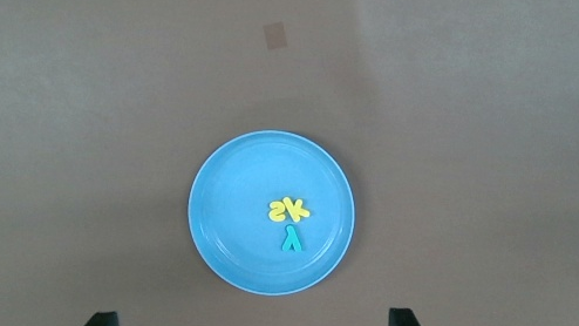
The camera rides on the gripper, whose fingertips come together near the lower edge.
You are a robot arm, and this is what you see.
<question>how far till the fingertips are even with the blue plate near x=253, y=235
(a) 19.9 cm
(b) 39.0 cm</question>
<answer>b</answer>
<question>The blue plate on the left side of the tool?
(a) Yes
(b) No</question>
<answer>a</answer>
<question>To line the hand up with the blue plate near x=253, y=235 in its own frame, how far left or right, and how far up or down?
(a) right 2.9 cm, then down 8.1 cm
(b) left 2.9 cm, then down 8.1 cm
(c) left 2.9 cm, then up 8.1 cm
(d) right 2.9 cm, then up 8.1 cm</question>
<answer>b</answer>
